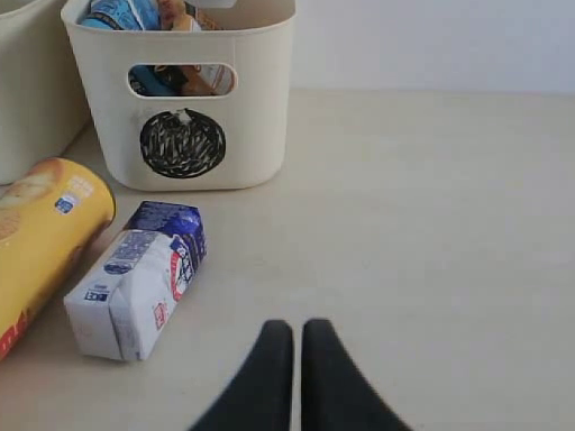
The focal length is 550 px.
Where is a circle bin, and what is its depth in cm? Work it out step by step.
Position in the image: (242, 124)
Edges: (82, 77), (289, 77)
Span in pixels = 289 - 82 = 207 px
Physical span ≈ 15.7 cm
Depth = focal length * physical span / span in pixels = 550 * 15.7 / 207 = 41.7 cm
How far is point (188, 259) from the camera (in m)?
0.366
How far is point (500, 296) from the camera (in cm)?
38.5
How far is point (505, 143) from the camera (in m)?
0.569
